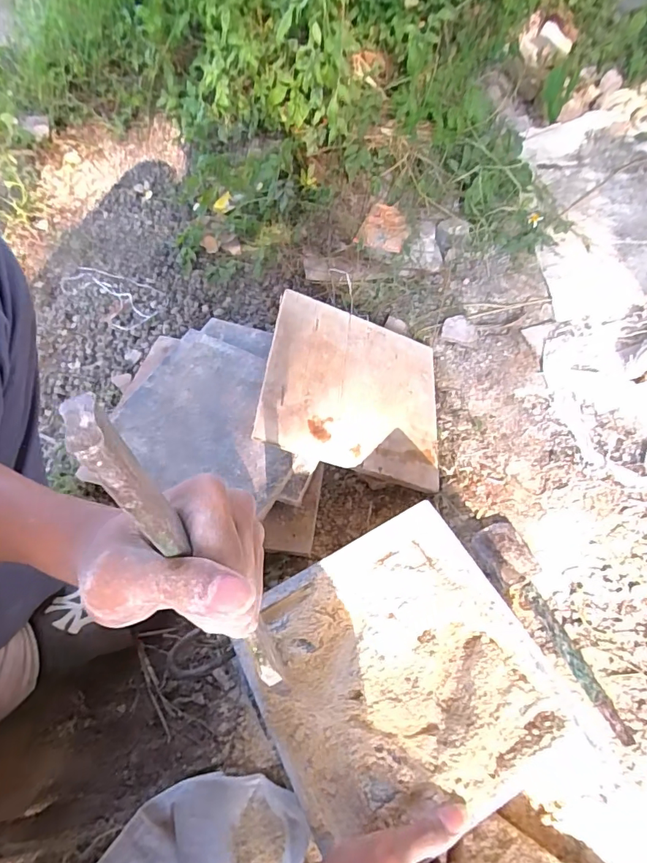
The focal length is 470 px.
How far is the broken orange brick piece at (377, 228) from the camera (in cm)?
85.4
